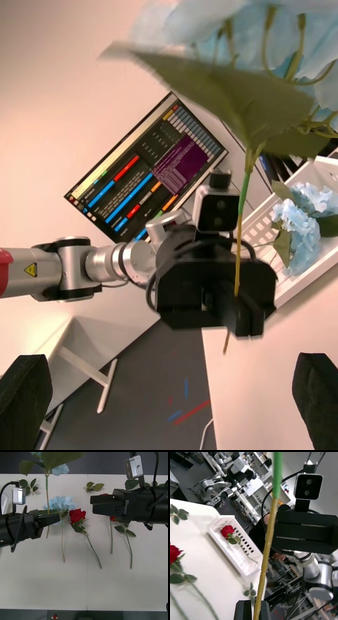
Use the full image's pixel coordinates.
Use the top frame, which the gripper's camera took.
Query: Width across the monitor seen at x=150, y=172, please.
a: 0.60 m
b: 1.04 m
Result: a
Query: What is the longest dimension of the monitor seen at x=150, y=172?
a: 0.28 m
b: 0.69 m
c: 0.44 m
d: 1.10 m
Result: d
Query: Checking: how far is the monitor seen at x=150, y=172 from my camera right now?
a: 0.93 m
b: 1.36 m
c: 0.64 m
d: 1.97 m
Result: d
